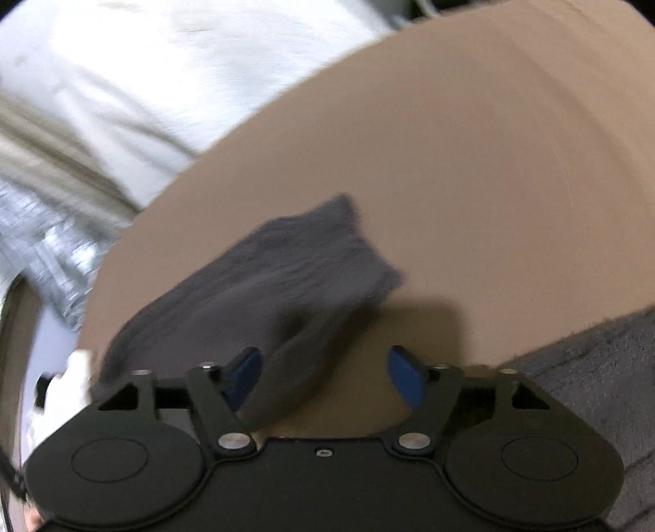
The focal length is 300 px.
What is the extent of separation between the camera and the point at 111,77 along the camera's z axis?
0.404m

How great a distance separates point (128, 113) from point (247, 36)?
0.322 metres

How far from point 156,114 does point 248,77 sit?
0.214 m

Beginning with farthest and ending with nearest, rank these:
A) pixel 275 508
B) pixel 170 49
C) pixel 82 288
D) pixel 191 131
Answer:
pixel 82 288
pixel 191 131
pixel 170 49
pixel 275 508

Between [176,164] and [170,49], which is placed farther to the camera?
[176,164]

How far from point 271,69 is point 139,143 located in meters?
0.402

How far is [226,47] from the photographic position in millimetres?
421

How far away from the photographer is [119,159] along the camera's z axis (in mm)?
665

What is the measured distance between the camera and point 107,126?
53.5 cm

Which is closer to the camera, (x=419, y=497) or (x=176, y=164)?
(x=419, y=497)

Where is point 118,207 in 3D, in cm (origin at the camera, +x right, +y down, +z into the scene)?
(-89.1, -32.6, 101.9)

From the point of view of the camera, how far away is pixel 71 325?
82.4cm

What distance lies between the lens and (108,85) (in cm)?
41.4

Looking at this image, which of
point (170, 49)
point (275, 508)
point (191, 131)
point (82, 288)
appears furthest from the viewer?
point (82, 288)

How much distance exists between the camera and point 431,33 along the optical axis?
0.687 feet

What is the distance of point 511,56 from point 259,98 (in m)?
0.502

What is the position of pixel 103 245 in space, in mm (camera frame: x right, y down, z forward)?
(-942, -162, 997)

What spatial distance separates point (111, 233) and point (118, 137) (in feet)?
1.877

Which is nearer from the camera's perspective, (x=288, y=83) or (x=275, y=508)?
(x=275, y=508)

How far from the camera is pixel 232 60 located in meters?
0.445

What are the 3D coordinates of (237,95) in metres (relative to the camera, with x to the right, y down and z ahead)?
(-0.185, -0.378, 0.501)

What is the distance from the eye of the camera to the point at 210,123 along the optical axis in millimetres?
537

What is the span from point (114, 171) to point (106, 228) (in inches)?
15.81
